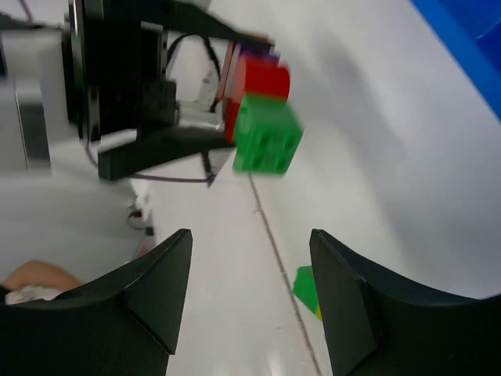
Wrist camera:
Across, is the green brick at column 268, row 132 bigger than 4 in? Nope.
